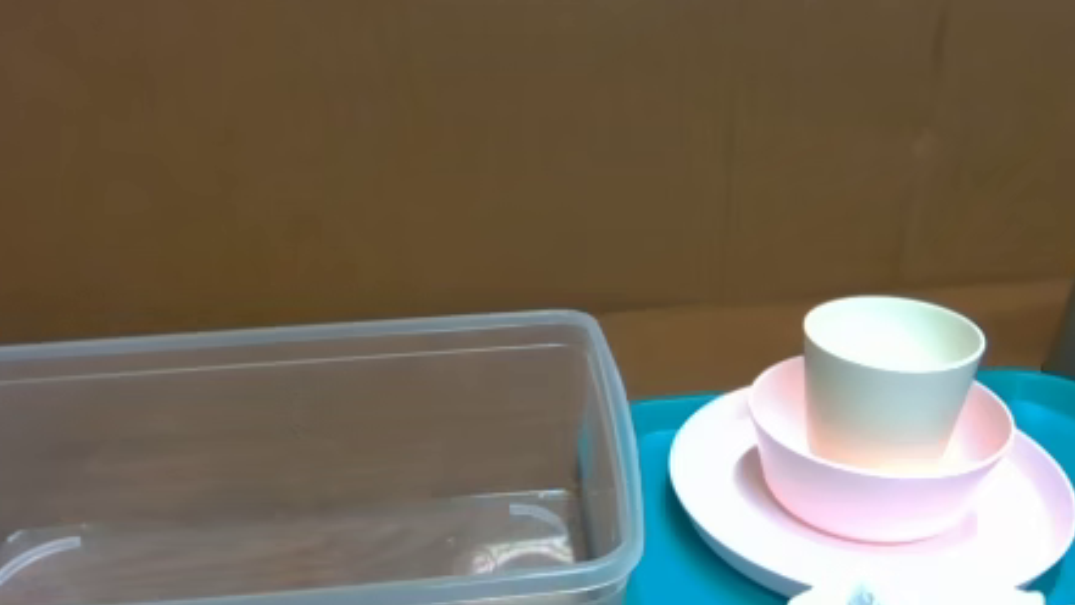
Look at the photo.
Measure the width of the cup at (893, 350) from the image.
That'd be about 0.066 m.
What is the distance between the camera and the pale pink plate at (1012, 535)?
About 0.344 m from the camera.
